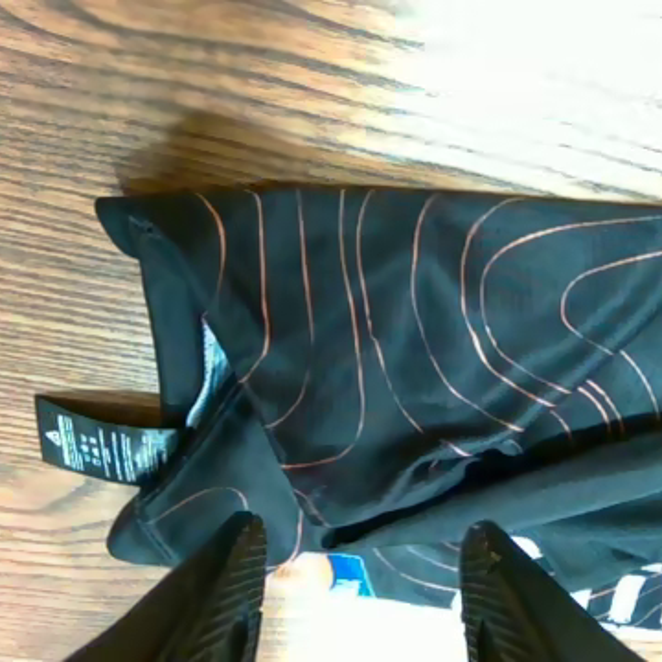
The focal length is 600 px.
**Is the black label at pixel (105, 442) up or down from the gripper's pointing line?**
Down

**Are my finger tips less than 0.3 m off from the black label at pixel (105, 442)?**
Yes

